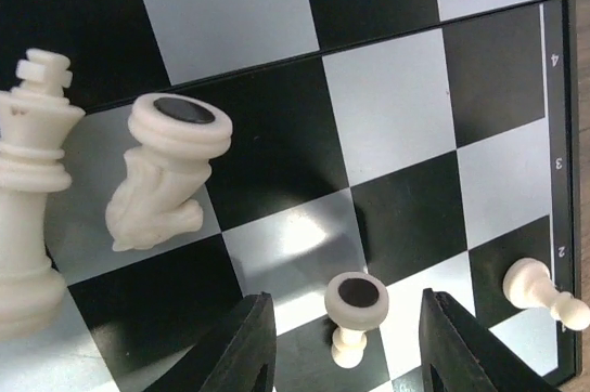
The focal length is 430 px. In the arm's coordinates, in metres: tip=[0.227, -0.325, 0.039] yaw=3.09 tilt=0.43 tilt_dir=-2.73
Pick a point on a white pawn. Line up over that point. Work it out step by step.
White pawn: pixel (528, 286)
Where the gripper would land: (345, 312)
Gap right in the picture: about 0.063 m
Gap up in the picture: about -0.011 m (as if seen from straight overhead; perspective puts the point's pixel above the landing spot)
Picture right, in the arm's axes = (cos(yaw), sin(yaw)) = (cos(3.09), sin(3.09)) = (-0.999, 0.052)
Picture up, in the arm's axes = (-sin(yaw), cos(yaw)) = (-0.052, -0.999)
Move = gap right * picture right + gap up * picture up = 0.063 * (-0.999, 0.052) + (-0.011) * (-0.052, -0.999) = (-0.062, 0.014) m
Target = tip + move = (0.227, -0.325) + (-0.062, 0.014) = (0.165, -0.311) m
Length of the move = sqrt((-0.062)^2 + 0.014^2) = 0.064 m
Lined up already (within 0.02 m)? 0.064 >= 0.02, so no
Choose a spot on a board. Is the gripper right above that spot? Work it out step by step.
Board: pixel (381, 48)
Where the gripper would land: (345, 312)
Gap right in the picture: about 0.015 m
Gap up in the picture: about 0.059 m
Picture right, in the arm's axes = (cos(yaw), sin(yaw)) = (cos(3.09), sin(3.09)) = (-0.999, 0.052)
Picture up, in the arm's axes = (-sin(yaw), cos(yaw)) = (-0.052, -0.999)
Move = gap right * picture right + gap up * picture up = 0.015 * (-0.999, 0.052) + 0.059 * (-0.052, -0.999) = (-0.018, -0.058) m
Target = tip + move = (0.227, -0.325) + (-0.018, -0.058) = (0.209, -0.383) m
Length of the move = sqrt((-0.018)^2 + (-0.058)^2) = 0.061 m
Lined up (within 0.02 m)? 0.061 >= 0.02, so no
